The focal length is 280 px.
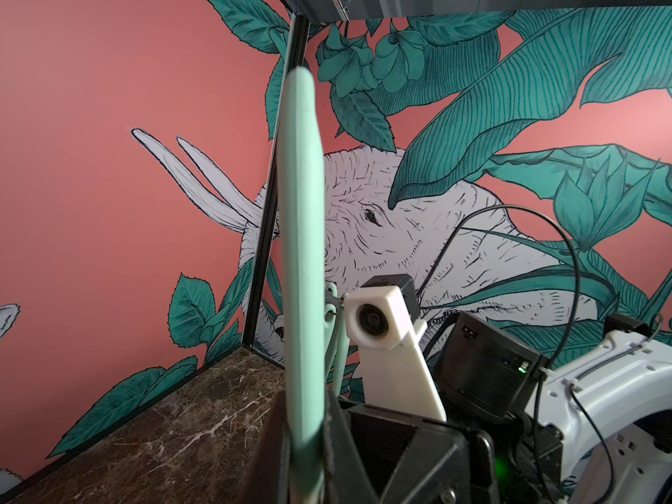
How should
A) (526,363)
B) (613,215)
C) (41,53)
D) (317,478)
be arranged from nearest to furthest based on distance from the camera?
(317,478) → (526,363) → (41,53) → (613,215)

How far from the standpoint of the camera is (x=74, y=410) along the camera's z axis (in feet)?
1.574

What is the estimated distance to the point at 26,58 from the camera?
315 millimetres

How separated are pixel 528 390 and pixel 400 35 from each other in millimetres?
777

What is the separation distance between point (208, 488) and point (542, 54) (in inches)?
40.21

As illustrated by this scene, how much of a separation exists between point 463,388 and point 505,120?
0.636 meters

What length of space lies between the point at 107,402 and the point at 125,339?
0.124 m

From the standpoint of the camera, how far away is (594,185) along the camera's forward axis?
633 millimetres

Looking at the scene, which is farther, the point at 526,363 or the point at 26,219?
the point at 26,219

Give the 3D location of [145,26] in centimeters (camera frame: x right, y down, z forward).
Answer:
(-32.8, -36.3, 44.1)

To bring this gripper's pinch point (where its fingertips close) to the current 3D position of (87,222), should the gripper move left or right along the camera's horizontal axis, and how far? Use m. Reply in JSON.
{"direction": "left", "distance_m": 0.407}

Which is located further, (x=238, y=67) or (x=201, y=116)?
(x=238, y=67)

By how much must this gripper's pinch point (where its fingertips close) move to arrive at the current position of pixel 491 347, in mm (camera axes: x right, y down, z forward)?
(123, 17, 128)

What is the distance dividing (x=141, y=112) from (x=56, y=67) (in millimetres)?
130

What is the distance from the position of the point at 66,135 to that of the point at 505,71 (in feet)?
2.761

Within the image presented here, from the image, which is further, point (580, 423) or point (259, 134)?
point (259, 134)

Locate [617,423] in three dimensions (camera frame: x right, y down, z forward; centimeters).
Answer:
(24.0, 13.9, 27.7)

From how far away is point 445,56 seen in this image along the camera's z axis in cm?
68.7

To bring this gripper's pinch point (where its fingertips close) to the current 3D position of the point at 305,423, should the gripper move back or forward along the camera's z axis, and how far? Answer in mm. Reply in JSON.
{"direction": "back", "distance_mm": 23}

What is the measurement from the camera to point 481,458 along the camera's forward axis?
0.517ft

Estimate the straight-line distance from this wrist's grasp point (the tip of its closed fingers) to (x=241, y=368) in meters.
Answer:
0.797

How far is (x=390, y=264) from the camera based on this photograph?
2.602 ft

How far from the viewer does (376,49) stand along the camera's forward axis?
73.8 cm

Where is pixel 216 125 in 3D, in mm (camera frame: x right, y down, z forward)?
(-286, -281, 635)

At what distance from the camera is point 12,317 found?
0.364m

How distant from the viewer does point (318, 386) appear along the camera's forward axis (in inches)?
2.91

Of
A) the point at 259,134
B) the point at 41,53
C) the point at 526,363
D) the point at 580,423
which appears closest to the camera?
the point at 526,363
